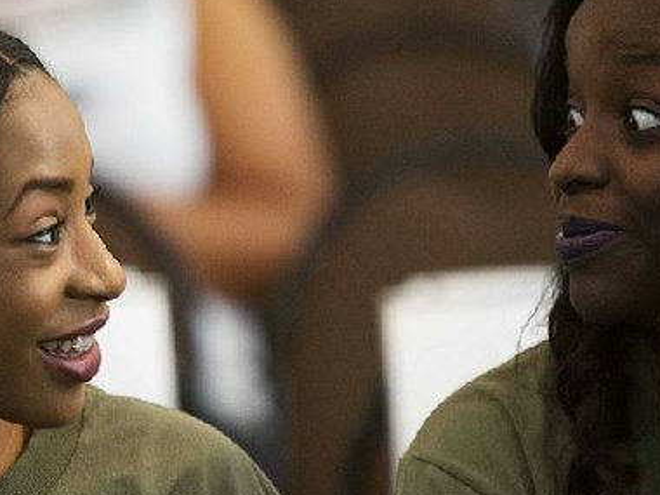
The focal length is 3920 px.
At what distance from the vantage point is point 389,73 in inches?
246

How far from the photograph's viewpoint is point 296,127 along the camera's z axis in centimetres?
614

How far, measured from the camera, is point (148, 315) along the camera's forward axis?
5850 millimetres

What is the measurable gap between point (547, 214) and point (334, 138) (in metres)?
0.45

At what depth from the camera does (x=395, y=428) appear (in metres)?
6.12

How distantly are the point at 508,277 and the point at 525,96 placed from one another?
0.29m

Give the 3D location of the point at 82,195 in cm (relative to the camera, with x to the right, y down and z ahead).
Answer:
(-19, -4, 305)

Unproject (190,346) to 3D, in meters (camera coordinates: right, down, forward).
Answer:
(-0.21, 0.15, 5.92)

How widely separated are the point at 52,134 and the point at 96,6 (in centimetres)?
292

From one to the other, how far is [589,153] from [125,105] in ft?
9.54

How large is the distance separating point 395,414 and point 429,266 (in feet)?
0.92

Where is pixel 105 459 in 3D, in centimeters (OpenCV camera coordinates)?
(-18, 17, 321)

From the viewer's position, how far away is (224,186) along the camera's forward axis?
6.03 m

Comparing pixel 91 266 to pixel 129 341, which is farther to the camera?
pixel 129 341

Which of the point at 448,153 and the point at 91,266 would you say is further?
the point at 448,153

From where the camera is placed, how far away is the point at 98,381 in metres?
5.50

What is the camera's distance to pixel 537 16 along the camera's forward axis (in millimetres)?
6387

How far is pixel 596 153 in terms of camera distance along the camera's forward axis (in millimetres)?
3042

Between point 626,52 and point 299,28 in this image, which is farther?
point 299,28

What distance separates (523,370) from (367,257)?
9.26ft

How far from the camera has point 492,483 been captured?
10.5ft
